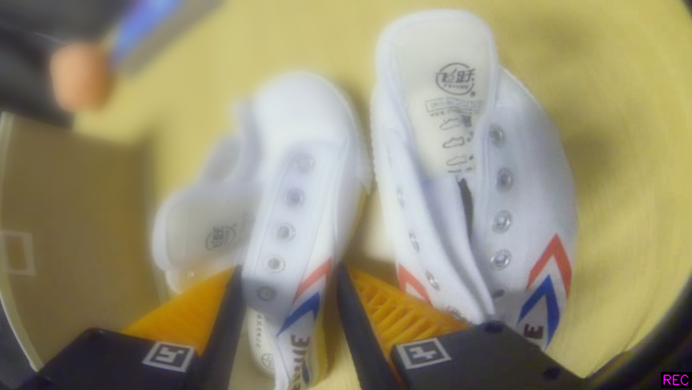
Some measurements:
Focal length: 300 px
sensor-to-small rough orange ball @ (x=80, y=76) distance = 0.287 m
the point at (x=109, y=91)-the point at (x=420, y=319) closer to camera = the point at (x=420, y=319)
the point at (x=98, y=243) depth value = 0.191 m
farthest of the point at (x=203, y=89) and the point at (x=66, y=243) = the point at (x=203, y=89)
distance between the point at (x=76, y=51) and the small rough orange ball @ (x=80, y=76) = 0.081 m
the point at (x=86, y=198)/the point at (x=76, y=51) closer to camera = the point at (x=86, y=198)
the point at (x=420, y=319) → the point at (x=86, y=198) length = 0.271 m
